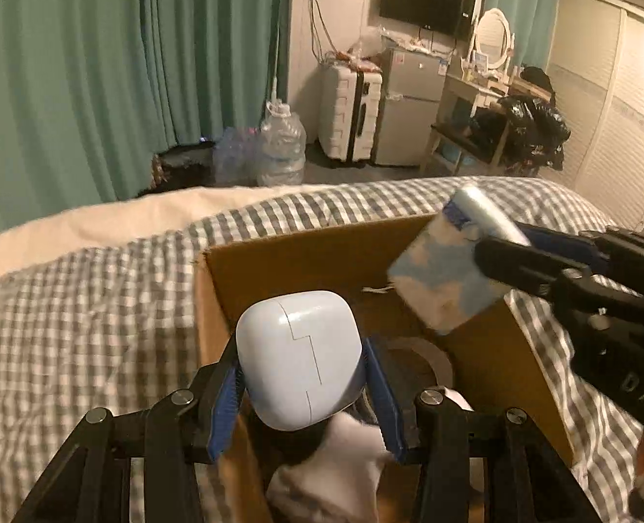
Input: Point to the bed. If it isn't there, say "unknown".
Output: (74, 302)
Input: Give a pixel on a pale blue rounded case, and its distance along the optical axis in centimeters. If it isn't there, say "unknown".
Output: (300, 361), 9.1 centimetres
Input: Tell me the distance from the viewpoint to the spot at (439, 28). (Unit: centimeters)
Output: around 149.3 centimetres
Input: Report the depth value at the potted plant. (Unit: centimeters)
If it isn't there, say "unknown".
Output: unknown
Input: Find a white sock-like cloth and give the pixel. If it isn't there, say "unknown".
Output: (332, 477)
